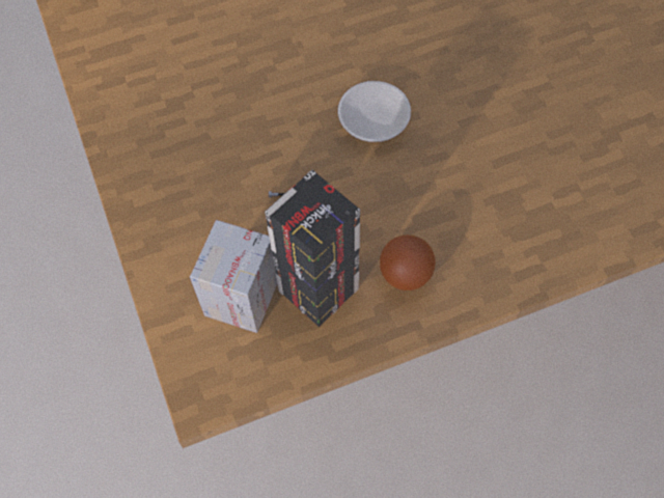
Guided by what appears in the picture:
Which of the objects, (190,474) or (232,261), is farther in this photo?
(190,474)

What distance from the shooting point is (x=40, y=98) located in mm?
2361

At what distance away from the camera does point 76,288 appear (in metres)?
2.120

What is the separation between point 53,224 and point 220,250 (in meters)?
1.308

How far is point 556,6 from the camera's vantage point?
1.297 m

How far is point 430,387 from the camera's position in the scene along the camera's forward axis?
200.0 centimetres

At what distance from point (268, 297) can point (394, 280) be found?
0.498 ft

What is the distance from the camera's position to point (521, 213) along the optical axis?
115.1 cm

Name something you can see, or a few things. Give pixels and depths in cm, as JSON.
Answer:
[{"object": "bowl", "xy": [374, 111], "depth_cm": 121.8}, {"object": "ball", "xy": [407, 263], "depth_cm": 105.3}, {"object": "box", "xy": [315, 246], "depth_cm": 90.8}]

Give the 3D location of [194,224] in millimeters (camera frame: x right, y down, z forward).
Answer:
(-173, -31, 1152)

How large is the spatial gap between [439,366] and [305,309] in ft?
3.279

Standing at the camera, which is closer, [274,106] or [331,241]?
[331,241]

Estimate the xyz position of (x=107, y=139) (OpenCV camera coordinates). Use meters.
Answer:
(-0.297, -0.145, 1.211)

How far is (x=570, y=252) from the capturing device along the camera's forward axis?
1.125 m

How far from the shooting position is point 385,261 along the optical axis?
106.7cm

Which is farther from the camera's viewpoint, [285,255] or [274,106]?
[274,106]

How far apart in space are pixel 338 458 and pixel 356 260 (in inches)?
39.49

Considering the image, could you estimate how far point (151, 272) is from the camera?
112.4cm
